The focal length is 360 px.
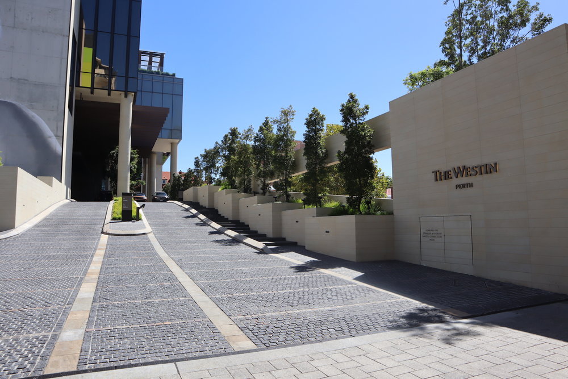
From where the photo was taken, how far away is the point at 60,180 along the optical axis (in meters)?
24.2

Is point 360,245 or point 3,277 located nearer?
point 3,277

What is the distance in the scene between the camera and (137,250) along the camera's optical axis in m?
12.6

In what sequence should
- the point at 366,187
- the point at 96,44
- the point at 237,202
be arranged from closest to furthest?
the point at 366,187
the point at 237,202
the point at 96,44

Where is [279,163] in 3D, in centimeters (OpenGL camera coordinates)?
(-24, 132, -1825)

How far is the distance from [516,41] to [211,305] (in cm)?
2206

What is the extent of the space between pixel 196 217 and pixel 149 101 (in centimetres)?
2638

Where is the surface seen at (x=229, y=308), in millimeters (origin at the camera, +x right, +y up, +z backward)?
(-977, -2126, -6426)

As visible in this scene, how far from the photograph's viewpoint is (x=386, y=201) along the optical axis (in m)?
14.6

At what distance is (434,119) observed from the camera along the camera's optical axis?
1142 cm

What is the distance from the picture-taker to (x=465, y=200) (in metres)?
10.2

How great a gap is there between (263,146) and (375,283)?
13123 mm

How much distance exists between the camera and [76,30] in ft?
92.2

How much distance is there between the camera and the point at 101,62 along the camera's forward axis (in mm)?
31359

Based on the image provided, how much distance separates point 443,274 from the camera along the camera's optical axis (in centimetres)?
1012

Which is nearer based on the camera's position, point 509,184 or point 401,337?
point 401,337

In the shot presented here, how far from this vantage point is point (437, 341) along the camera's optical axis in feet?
16.3

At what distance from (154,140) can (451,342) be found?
4263cm

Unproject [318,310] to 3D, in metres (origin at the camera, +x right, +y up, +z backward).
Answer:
(0.62, -2.18, -6.48)

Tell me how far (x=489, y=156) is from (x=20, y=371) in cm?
1054

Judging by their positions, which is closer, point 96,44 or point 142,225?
point 142,225

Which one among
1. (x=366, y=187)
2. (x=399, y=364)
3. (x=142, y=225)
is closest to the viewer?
(x=399, y=364)

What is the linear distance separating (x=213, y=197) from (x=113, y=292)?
21.0 metres
